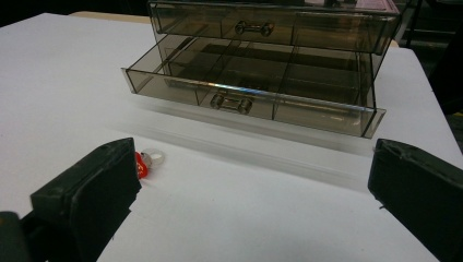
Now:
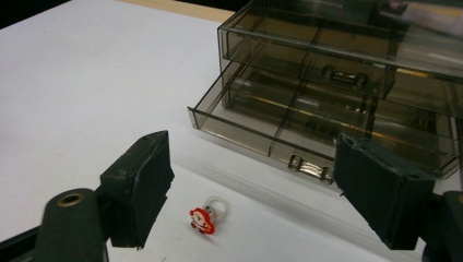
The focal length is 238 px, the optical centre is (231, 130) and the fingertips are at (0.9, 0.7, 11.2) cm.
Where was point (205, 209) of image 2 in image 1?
[139, 154]
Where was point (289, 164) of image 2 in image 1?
[211, 101]
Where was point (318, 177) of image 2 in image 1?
[236, 109]
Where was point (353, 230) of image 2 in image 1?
[279, 161]
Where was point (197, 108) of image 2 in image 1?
[131, 68]
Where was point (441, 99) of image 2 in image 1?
[348, 38]
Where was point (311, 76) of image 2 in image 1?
[230, 34]
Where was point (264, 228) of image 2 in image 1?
[197, 169]
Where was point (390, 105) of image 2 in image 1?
[307, 52]
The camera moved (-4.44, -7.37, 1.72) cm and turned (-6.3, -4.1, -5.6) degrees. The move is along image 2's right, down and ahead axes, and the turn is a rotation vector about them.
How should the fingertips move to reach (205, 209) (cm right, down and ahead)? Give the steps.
Same point in image 1: (139, 154)
Lens distortion: small
With the camera's turn undone = (139, 154) rotated by (6.3, 4.1, 5.6) degrees = (158, 120)
Shift in y = 120 - 209 = -89 px
Pixels from centre = 120 - 130 = -10 px
Depth = (focal length * move down - pixels from centre * move ahead) / shift = (238 * (-7.37) - (-10) * 1.72) / (-89) = (-1754.06 - (-17.2)) / (-89) = -1736.86 / (-89) = 19.5 cm
Right of the camera = (x - centre x) * depth / focal length = (205 - 231) * 19.5 / 238 = -2.1 cm
Down from the camera = (y - centre y) * depth / focal length = (209 - 130) * 19.5 / 238 = 6.5 cm
From the fingertips = (right, down, depth) - fingertips = (-2.1, 6.5, 19.5) - (0.9, 0.7, 11.2) = (-3.0, 5.8, 8.3) cm
Between the fingers? no
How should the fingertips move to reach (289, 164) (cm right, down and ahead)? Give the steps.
Same point in image 1: (211, 101)
Lens distortion: small
With the camera's turn undone = (211, 101) rotated by (6.3, 4.1, 5.6) degrees = (232, 73)
Shift in y = 73 - 164 = -91 px
Pixels from centre = 73 - 130 = -57 px
Depth = (focal length * move down - pixels from centre * move ahead) / shift = (238 * (-7.37) - (-57) * 1.72) / (-91) = (-1754.06 - (-98.04)) / (-91) = -1656.02 / (-91) = 18.2 cm
Right of the camera = (x - centre x) * depth / focal length = (289 - 231) * 18.2 / 238 = 4.4 cm
Down from the camera = (y - centre y) * depth / focal length = (164 - 130) * 18.2 / 238 = 2.6 cm
From the fingertips = (right, down, depth) - fingertips = (4.4, 2.6, 18.2) - (0.9, 0.7, 11.2) = (3.5, 1.9, 7.0) cm
Between the fingers? no
